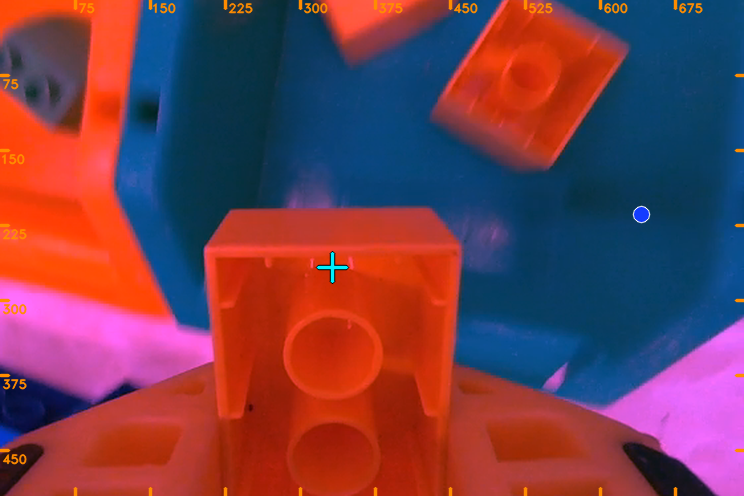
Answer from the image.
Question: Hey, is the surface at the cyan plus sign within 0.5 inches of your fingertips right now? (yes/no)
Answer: No.

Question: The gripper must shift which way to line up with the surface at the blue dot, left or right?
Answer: right

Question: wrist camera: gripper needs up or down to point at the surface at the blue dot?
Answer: up

